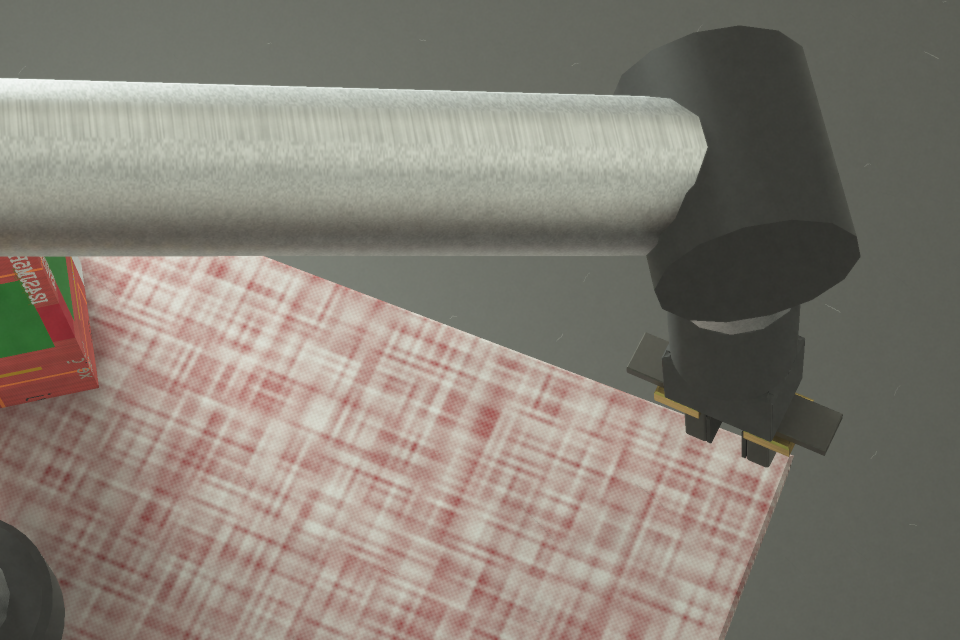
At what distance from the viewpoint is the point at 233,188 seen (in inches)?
23.24

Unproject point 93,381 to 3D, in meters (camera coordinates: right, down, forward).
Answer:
(-0.194, 0.031, 0.989)

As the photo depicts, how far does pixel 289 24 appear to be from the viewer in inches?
76.88

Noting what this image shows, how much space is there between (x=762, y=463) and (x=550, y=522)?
0.130 meters

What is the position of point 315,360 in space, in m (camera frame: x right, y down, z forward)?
(-0.084, 0.021, 1.002)

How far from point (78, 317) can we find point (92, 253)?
0.383 metres

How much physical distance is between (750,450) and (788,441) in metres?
0.038

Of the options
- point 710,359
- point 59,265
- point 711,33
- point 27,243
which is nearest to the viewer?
point 27,243

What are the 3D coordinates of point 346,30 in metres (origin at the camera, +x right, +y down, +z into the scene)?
(-0.132, -0.287, 1.948)

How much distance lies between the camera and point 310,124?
60.0 cm

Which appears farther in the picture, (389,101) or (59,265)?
(59,265)

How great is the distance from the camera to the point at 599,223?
24.99 inches

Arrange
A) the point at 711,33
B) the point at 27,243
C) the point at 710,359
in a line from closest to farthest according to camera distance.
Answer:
the point at 27,243 → the point at 711,33 → the point at 710,359

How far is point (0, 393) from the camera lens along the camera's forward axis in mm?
979

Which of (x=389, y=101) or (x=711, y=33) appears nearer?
(x=389, y=101)

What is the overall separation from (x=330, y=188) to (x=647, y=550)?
40.4 cm

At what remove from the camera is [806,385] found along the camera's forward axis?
5.796ft

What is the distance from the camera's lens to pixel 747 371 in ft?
2.488

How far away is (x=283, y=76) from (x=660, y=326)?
452mm

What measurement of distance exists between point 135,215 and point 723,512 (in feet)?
1.489

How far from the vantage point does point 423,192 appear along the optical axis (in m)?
0.610

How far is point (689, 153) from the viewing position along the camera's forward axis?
639 mm
